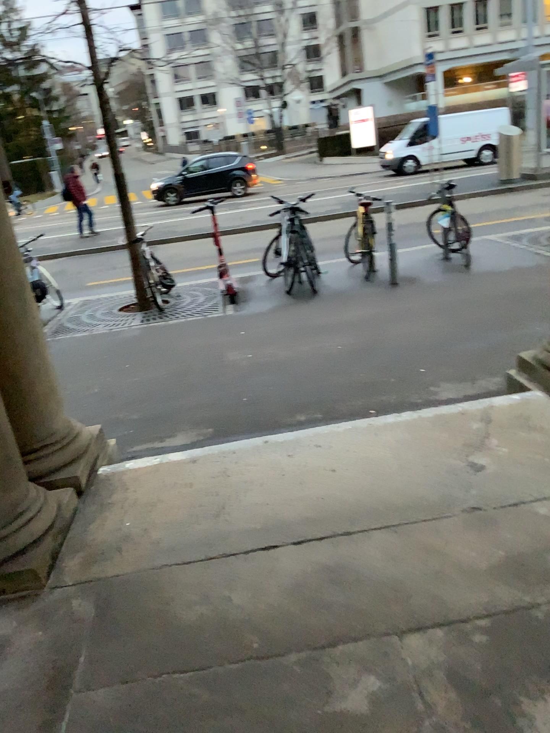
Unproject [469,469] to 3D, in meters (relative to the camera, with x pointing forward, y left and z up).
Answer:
(2.59, -0.84, -0.47)

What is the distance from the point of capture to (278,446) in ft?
10.0

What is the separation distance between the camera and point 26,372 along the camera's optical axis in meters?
2.82

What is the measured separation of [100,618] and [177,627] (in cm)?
29

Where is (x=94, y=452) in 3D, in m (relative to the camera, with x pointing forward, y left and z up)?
(3.15, 0.93, -0.49)

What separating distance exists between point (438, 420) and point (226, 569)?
140 cm

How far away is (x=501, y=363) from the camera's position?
4.25 meters

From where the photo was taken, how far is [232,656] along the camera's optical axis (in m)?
1.82

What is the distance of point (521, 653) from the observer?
5.52 ft

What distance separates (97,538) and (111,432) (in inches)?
60.2

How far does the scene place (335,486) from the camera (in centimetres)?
262

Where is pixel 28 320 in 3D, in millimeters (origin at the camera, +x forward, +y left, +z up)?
(2805, 1133, 175)

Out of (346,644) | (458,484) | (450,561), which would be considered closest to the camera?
(346,644)

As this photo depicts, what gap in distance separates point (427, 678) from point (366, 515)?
0.78 metres

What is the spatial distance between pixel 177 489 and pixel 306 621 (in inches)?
42.6

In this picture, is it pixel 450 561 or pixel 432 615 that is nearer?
pixel 432 615

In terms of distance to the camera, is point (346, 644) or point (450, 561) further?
point (450, 561)

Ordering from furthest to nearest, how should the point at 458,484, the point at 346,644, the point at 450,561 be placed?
the point at 458,484 > the point at 450,561 > the point at 346,644

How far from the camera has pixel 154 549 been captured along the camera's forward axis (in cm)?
238

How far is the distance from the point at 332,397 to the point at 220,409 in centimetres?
76

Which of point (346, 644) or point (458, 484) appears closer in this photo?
point (346, 644)

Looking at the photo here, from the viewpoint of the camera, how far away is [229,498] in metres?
2.67

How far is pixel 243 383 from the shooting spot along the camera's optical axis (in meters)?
4.55
